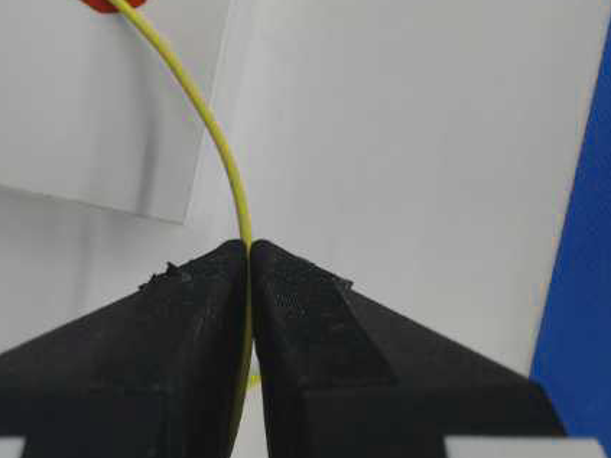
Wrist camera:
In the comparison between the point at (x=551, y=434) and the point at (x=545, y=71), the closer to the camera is the point at (x=551, y=434).
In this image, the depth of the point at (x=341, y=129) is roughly two hundred fifteen millimetres.
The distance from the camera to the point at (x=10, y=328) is two hundred seven millimetres.
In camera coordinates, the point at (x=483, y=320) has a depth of two hundred twenty-four millimetres.
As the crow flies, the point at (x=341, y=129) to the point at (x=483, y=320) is fifty-seven millimetres.
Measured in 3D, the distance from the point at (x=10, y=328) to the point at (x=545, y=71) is one hundred thirty-eight millimetres.
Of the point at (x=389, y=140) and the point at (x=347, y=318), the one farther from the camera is the point at (x=389, y=140).
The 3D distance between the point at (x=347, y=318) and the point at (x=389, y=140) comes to one hundred fifteen millimetres.
